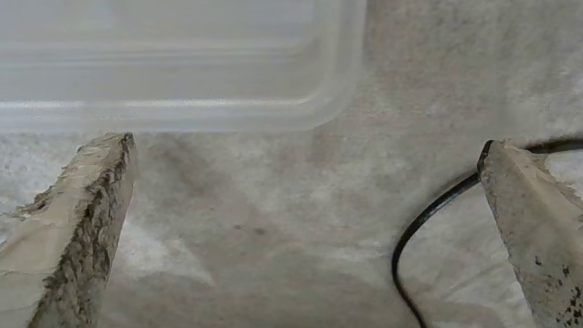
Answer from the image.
- What depth does the camera see the surface at (x=510, y=313) at (cm)? Leave out the unit.
= 38.8
- Depth of the surface at (x=448, y=35) from the viewer (cm)? Leave out the unit.
= 19.1
- The surface at (x=374, y=142): more than 10 cm from the lens or not? (yes/no)
= yes
- I want to know how far the surface at (x=448, y=35) is from the surface at (x=465, y=229). I need it in cm. Leave out the unit.
= 14.9
